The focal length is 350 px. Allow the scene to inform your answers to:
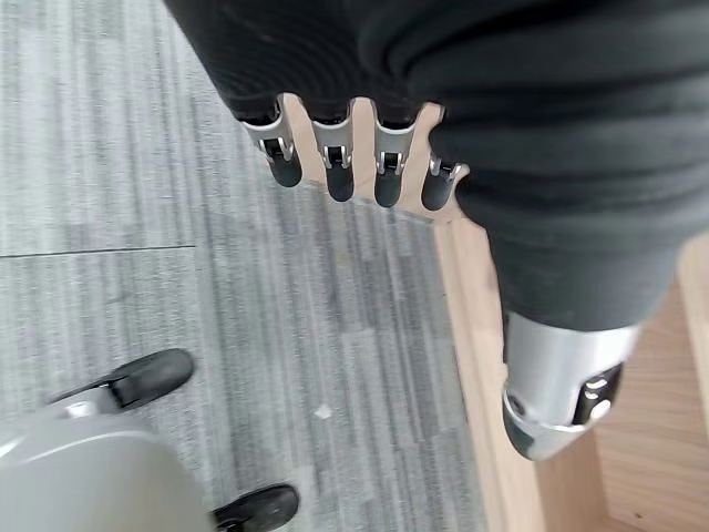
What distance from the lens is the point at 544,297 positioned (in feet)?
0.230

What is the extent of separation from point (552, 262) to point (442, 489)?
792 millimetres

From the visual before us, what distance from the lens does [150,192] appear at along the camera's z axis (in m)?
0.556

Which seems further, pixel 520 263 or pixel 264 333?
pixel 264 333

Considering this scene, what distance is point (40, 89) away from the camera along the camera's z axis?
513mm

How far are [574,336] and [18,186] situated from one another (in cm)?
68.8

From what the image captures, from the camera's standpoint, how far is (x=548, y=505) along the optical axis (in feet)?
2.478

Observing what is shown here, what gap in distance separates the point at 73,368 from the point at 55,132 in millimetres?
348

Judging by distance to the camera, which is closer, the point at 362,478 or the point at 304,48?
the point at 304,48

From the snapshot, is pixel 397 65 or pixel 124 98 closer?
pixel 397 65

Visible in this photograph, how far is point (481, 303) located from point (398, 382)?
25.0cm

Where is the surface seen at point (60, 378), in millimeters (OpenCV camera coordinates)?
(-413, 127, 477)

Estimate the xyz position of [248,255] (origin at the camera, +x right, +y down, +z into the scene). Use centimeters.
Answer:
(-19.8, -5.3, 60.9)

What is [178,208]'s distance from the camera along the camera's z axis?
0.571 metres

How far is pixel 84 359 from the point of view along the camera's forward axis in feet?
1.615

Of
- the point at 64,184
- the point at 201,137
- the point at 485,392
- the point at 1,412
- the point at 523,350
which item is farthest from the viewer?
the point at 485,392

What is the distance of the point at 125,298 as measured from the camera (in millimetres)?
523

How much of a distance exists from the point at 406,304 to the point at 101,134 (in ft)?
1.977

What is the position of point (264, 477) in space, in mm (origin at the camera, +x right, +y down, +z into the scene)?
(-160, 314, 572)

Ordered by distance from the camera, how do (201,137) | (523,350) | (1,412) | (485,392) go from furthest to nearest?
(485,392) → (201,137) → (1,412) → (523,350)

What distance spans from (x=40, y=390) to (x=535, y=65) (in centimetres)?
64.2

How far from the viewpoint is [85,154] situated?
52.7 centimetres

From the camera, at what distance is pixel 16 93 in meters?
0.499
